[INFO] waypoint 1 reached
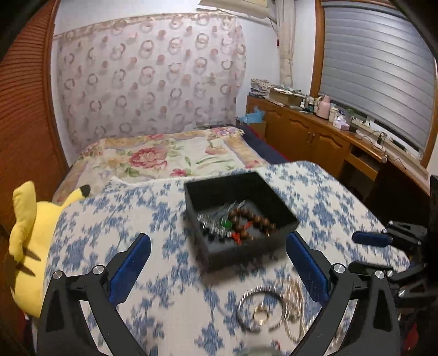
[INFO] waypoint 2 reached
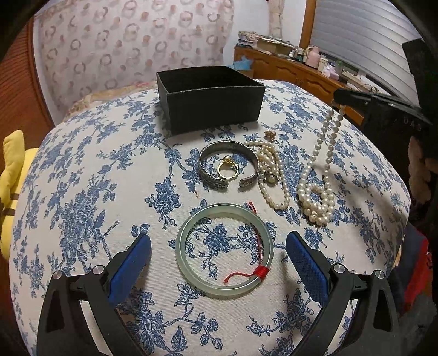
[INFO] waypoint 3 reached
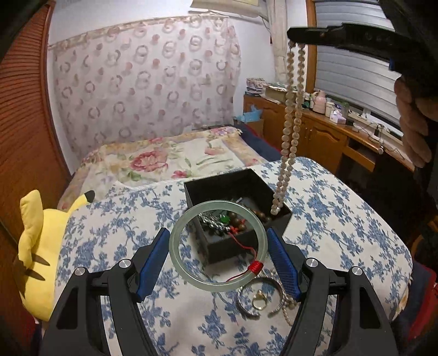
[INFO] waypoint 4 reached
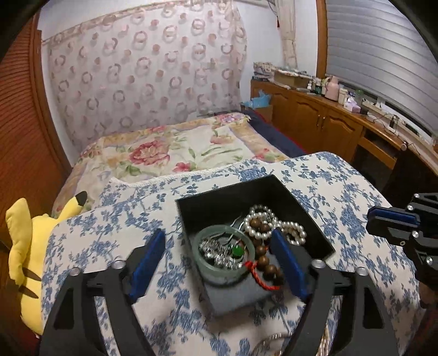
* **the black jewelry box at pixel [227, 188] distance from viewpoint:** 19.8 cm
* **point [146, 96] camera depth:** 154.0 cm
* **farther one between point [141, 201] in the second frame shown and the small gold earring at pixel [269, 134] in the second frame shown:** the small gold earring at pixel [269, 134] in the second frame shown
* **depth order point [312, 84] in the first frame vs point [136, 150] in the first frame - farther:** point [312, 84] in the first frame
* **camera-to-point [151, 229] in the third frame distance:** 26.4 cm
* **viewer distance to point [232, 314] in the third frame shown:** 16.1 cm
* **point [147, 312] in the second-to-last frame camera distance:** 15.4 cm
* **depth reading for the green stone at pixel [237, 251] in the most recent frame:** 17.9 cm
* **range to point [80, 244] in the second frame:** 10.5 cm
